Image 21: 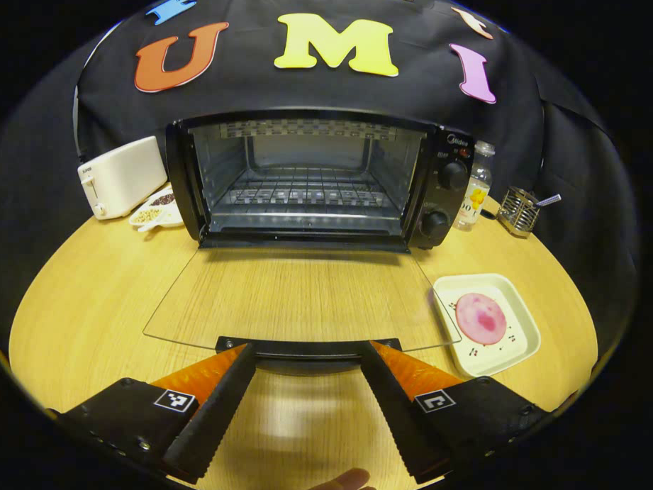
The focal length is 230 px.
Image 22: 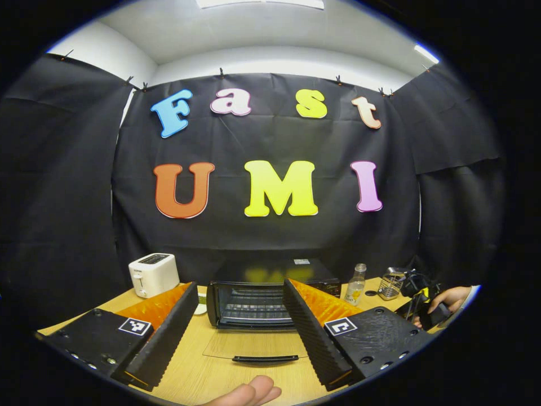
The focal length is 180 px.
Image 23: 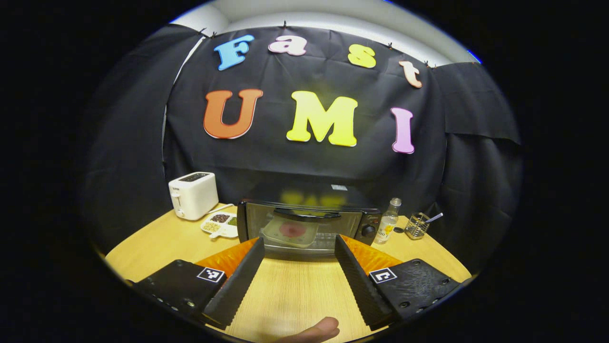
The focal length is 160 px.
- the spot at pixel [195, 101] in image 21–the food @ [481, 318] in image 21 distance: 77.7 cm
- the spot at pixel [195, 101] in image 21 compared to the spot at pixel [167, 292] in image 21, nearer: the spot at pixel [167, 292] in image 21
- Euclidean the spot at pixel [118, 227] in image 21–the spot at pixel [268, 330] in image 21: 39.7 cm
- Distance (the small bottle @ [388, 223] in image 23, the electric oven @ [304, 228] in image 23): 27.6 cm
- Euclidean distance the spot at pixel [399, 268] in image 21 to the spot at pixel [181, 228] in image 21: 33.8 cm
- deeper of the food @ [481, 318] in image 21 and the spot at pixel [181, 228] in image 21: the spot at pixel [181, 228] in image 21
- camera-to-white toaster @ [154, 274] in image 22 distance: 45.6 cm
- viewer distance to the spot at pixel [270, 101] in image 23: 63.7 cm
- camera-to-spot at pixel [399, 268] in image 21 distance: 27.3 cm
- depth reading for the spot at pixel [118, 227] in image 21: 30.5 cm
